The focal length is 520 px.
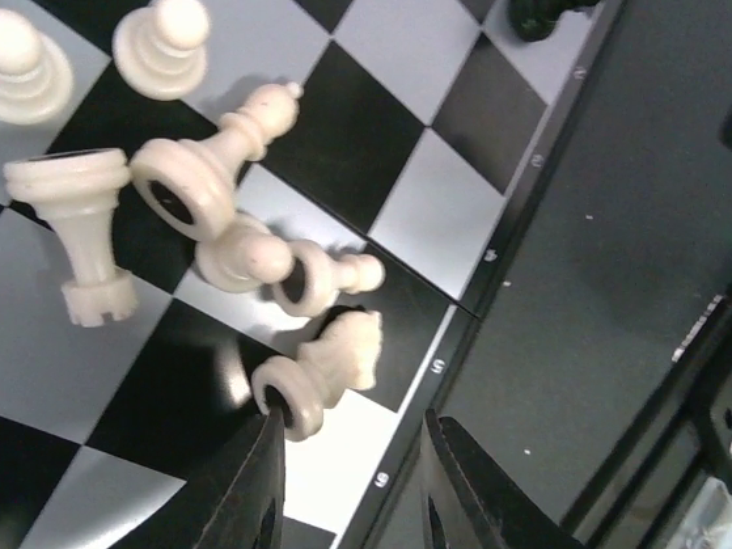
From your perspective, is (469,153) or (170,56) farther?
(469,153)

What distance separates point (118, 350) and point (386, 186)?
6.7 cm

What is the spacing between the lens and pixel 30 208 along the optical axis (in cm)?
8.5

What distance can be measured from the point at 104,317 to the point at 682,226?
0.221m

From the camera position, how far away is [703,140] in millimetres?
219

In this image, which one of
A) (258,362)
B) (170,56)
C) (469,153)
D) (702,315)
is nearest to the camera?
(170,56)

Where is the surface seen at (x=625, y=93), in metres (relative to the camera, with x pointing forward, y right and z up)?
(0.188, 0.095, 0.066)

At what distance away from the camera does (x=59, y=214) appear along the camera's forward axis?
0.251ft

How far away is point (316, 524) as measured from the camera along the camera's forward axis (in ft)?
0.393

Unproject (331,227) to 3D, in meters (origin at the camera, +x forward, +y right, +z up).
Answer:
(0.115, -0.008, 0.011)

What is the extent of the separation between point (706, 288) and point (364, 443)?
18.9 cm

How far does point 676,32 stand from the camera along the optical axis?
202mm

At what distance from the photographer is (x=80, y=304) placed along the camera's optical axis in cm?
8.3

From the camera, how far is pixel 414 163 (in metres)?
0.125

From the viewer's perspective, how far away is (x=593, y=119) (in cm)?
18.1

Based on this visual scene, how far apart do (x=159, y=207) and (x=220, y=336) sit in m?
0.029

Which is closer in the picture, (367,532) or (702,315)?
(367,532)

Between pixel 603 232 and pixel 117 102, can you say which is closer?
pixel 117 102

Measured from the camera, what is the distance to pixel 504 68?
0.137 meters

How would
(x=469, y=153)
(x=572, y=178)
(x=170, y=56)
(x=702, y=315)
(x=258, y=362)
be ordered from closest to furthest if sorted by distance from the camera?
(x=170, y=56) → (x=258, y=362) → (x=469, y=153) → (x=572, y=178) → (x=702, y=315)

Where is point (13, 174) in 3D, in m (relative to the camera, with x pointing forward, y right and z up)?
(0.073, -0.052, 0.015)

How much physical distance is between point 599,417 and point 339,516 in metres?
0.121

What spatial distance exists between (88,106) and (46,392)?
0.167 feet
